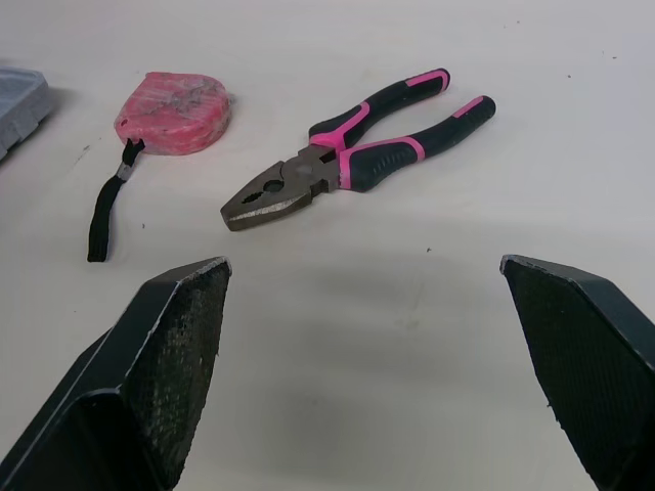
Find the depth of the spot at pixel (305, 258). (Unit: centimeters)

18.2 cm.

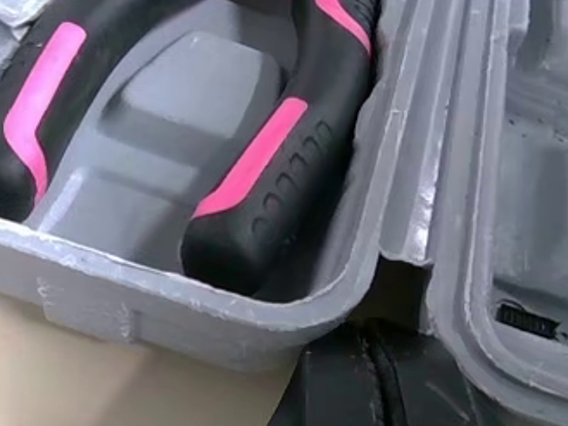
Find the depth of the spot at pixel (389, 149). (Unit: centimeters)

10.6 cm.

